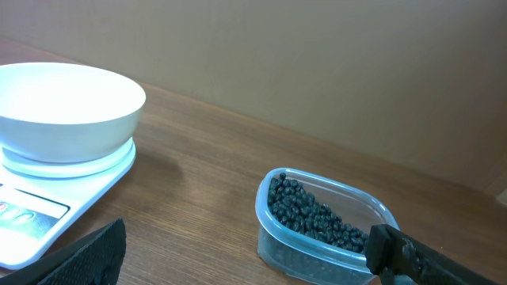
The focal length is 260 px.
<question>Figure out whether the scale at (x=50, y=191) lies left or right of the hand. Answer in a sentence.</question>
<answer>The lateral correction needed for the scale at (x=50, y=191) is to the left.</answer>
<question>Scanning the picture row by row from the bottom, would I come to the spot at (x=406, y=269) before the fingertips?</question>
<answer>Yes.</answer>
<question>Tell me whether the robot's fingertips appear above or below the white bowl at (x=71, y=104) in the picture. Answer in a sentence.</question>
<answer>In the picture, the robot's fingertips are below the white bowl at (x=71, y=104).</answer>
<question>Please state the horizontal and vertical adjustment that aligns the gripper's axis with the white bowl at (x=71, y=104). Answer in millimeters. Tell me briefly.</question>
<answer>It's 253mm left and 28mm down in the gripper's frame.</answer>
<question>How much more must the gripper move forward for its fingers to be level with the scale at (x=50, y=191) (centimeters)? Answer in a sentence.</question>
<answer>Along the gripper's pointing direction, the scale at (x=50, y=191) lies ahead of the fingertips by 14.6cm.</answer>
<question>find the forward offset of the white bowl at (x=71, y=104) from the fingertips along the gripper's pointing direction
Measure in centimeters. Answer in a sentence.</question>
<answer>To be level with the white bowl at (x=71, y=104), the gripper must still advance 27.3cm.</answer>
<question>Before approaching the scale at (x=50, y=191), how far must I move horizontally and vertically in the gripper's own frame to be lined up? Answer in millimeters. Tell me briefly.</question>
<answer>You'd move 209mm left and 85mm down.</answer>
